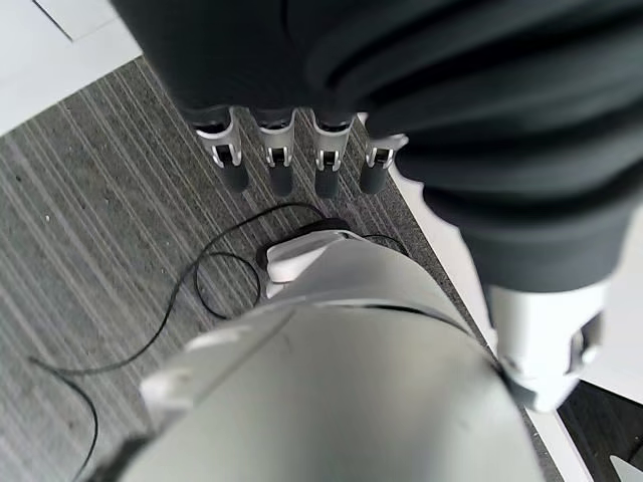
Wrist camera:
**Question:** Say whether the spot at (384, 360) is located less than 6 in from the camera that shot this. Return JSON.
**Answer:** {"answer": true}

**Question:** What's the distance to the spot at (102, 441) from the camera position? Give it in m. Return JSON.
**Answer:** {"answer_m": 0.614}

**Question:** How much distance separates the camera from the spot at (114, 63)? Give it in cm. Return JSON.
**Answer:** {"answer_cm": 56.8}

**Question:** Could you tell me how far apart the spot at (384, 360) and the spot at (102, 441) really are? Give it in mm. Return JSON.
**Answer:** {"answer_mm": 772}

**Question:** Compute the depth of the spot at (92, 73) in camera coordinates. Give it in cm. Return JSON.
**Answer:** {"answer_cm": 56.7}

